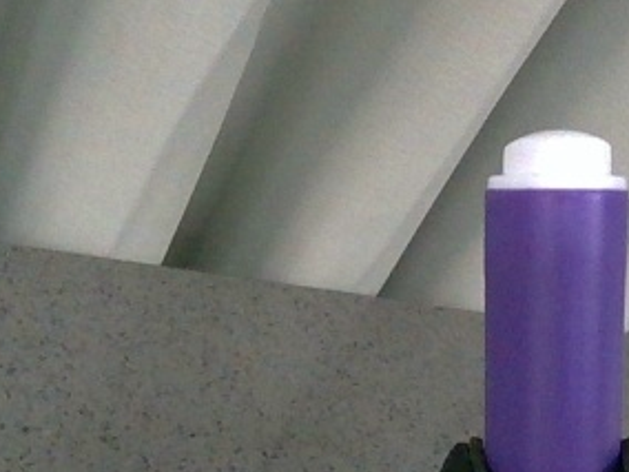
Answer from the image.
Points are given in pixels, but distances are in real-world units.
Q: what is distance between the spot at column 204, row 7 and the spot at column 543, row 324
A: I'd say 29.2 centimeters.
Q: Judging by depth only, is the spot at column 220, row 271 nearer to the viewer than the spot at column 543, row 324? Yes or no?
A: no
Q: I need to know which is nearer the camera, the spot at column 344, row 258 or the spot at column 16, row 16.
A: Should be the spot at column 16, row 16.
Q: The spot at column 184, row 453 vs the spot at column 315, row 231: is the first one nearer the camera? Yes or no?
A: yes
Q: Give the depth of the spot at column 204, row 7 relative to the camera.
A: Approximately 35.3 centimeters.
